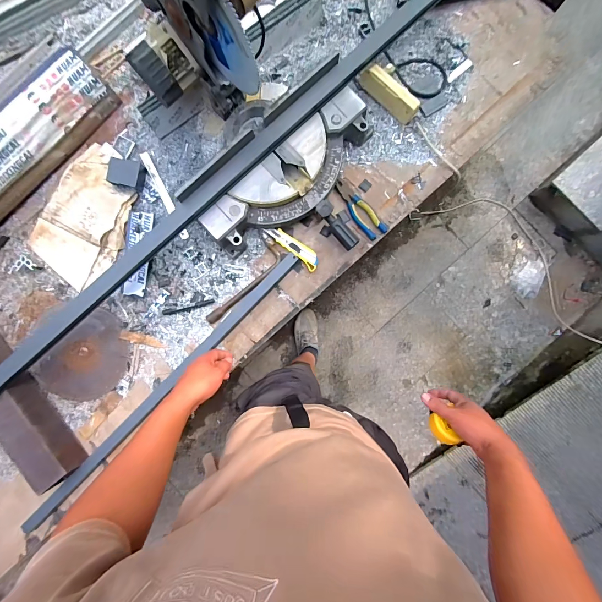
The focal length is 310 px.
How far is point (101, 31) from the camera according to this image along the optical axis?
2.674 feet

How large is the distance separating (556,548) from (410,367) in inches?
43.85

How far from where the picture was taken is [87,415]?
0.79 metres

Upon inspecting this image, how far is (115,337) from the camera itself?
81.4cm

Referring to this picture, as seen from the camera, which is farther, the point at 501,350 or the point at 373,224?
the point at 501,350

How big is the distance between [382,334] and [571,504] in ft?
3.52

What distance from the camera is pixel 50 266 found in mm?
810

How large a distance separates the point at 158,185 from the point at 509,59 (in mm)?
977

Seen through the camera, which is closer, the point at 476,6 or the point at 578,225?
the point at 476,6

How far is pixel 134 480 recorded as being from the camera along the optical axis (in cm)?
41.7

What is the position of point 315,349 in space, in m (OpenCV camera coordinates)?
(0.064, 0.212, 1.382)

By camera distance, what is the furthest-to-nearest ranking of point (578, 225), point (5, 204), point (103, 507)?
point (578, 225), point (5, 204), point (103, 507)

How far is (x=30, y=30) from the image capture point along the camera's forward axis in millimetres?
809

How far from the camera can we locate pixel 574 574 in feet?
1.16

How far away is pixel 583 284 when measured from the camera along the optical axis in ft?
5.03

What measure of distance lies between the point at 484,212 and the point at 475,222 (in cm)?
7.0

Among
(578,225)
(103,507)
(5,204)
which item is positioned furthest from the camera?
(578,225)

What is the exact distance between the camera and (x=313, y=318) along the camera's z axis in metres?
1.46

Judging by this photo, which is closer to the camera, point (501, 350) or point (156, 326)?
point (156, 326)

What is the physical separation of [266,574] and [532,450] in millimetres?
1574

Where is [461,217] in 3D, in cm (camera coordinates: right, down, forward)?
(78.0, -40.8, 152.3)

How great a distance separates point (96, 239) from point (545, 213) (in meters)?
1.86

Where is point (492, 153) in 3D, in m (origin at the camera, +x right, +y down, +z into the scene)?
(0.953, -0.733, 1.561)
